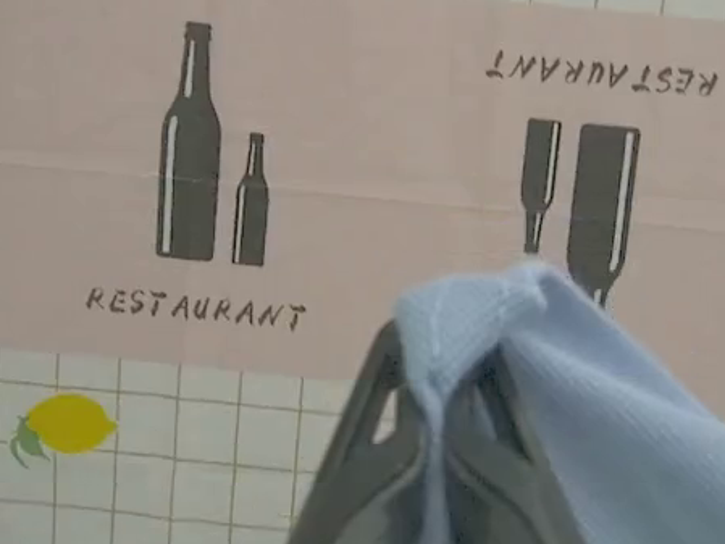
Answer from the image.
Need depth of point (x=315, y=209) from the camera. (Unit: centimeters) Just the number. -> 62
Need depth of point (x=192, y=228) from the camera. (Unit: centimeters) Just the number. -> 63
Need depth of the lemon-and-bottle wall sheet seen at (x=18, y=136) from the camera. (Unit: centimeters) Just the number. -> 63
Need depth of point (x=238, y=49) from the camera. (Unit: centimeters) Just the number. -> 61
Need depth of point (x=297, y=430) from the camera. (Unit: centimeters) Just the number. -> 63
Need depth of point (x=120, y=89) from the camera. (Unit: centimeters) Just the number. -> 62
